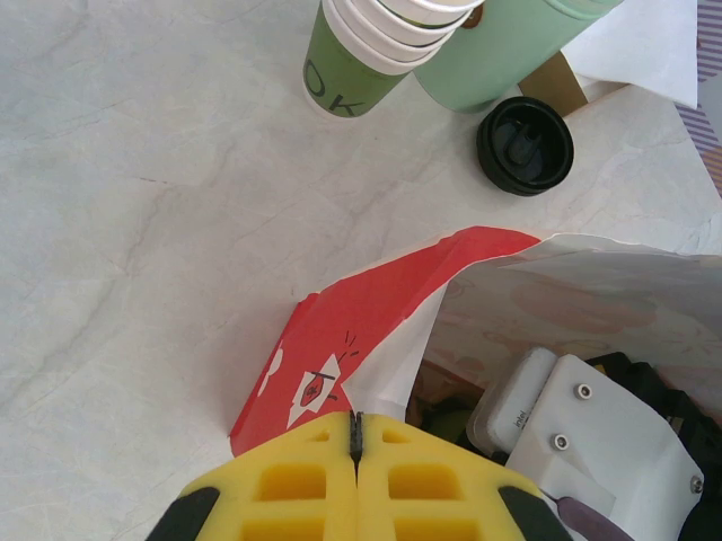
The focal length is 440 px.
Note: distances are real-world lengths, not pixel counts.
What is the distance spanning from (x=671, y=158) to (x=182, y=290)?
0.564m

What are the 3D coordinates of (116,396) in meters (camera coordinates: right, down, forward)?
(-0.154, 0.081, 0.285)

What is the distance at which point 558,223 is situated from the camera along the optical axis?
1.454ft

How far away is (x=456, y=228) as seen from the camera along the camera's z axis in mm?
398

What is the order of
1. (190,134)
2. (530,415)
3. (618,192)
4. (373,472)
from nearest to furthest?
(373,472), (530,415), (190,134), (618,192)

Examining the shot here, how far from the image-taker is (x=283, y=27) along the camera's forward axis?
0.367 m

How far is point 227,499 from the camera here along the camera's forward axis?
60 millimetres

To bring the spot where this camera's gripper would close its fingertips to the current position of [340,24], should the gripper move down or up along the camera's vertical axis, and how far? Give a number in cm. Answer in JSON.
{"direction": "up", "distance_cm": 18.3}

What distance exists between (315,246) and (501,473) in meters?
0.291

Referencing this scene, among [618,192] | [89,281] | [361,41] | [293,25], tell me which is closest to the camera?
[361,41]

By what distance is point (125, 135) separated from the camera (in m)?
0.310

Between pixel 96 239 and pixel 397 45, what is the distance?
229mm

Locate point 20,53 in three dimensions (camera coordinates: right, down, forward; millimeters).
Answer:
(-224, -147, 294)

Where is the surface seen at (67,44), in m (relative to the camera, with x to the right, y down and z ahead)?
(-0.200, -0.159, 0.305)

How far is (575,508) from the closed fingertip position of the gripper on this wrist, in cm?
8.7

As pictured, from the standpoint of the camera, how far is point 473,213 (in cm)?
40.8

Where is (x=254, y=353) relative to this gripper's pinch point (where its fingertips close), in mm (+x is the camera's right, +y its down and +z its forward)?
(-73, 24, 227)

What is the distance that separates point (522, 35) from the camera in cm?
31.9

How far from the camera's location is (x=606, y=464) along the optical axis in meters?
0.144

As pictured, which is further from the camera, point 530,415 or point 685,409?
point 685,409

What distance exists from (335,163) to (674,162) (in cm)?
43.1

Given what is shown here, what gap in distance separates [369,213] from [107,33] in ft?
0.766

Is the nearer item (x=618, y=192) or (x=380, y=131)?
(x=380, y=131)

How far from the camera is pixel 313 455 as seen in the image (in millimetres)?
72

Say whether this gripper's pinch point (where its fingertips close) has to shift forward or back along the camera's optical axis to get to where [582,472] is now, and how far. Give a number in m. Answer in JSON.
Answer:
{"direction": "forward", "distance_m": 0.049}

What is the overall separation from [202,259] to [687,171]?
22.37 inches

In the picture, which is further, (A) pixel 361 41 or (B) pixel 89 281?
(B) pixel 89 281
